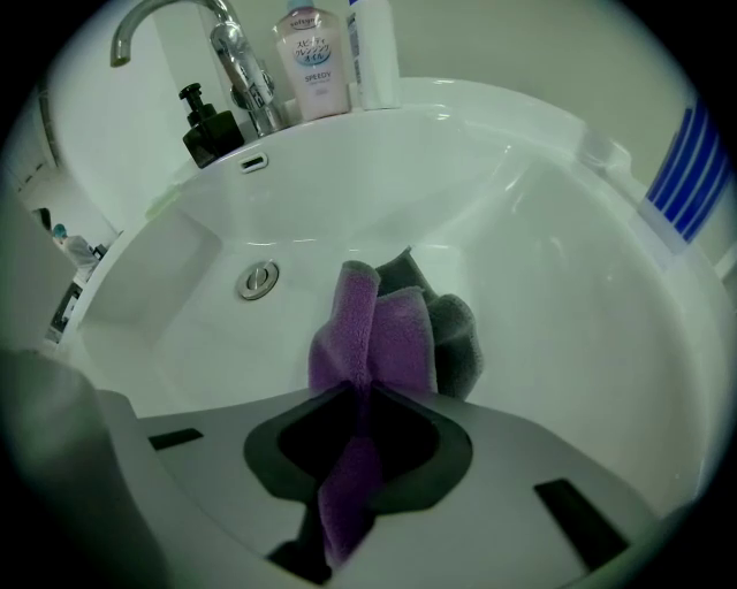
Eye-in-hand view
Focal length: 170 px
Of the drain at x=258, y=281 and pixel x=244, y=343, the lower depth value goes to pixel x=244, y=343.
From the look of it, pixel x=225, y=191 is 198 millimetres from the camera.
Of pixel x=355, y=360 and pixel x=402, y=244, the one sitting further away is pixel x=402, y=244.
Seen from the camera, pixel x=297, y=200 lies at a depth of 188 millimetres.
The picture puts pixel x=318, y=247 at a depth of 224 millimetres.
The estimated depth of pixel x=365, y=252 from the camera is 207 millimetres.
